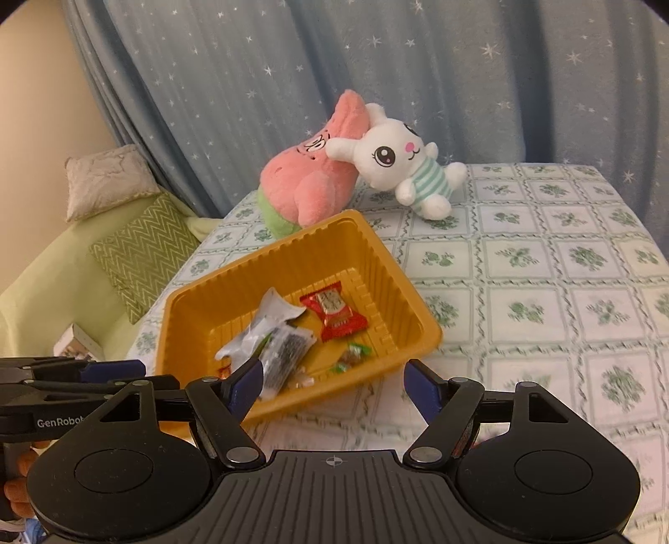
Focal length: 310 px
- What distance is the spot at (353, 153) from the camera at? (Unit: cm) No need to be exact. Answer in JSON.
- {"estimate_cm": 39}
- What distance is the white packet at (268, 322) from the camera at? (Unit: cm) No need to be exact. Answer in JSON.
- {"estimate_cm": 34}
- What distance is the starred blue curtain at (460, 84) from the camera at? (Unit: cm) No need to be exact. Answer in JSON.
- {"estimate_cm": 47}
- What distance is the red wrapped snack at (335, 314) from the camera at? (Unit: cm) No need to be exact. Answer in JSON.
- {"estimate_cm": 31}
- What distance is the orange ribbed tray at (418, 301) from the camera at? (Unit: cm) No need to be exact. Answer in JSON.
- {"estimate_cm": 25}
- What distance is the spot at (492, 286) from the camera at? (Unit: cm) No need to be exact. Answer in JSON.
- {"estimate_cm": 31}
